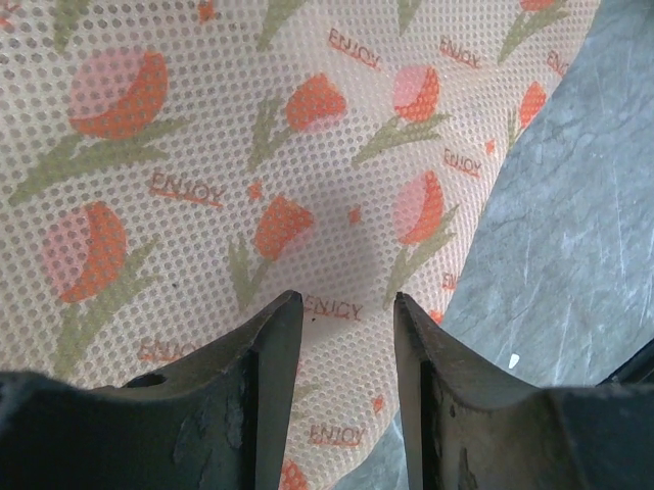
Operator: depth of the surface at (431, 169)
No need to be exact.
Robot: 17 cm, roughly.
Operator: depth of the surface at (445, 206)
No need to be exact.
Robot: 17 cm, roughly.
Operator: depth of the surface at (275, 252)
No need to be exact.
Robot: 16 cm, roughly.
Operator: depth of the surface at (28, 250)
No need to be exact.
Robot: 12 cm, roughly.
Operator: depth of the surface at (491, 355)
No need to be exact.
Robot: 25 cm, roughly.
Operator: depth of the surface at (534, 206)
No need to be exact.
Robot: 25 cm, roughly.
